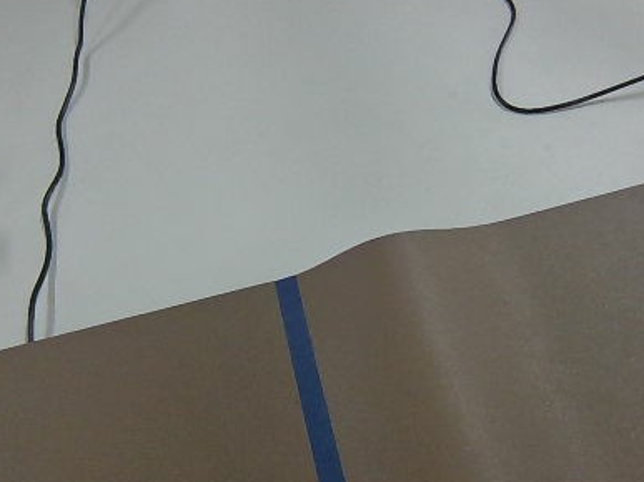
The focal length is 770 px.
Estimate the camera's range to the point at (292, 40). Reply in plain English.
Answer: The distance between the lens and the point at (292, 40) is 62.5cm.
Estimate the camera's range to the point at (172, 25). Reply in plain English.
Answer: The distance between the lens and the point at (172, 25) is 65.8cm.
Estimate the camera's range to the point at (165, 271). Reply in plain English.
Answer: The distance between the lens and the point at (165, 271) is 50.0cm.
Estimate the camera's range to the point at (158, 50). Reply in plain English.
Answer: The distance between the lens and the point at (158, 50) is 64.0cm.
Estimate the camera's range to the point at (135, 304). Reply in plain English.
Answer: The distance between the lens and the point at (135, 304) is 48.6cm.
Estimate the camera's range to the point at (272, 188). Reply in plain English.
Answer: The distance between the lens and the point at (272, 188) is 53.1cm.
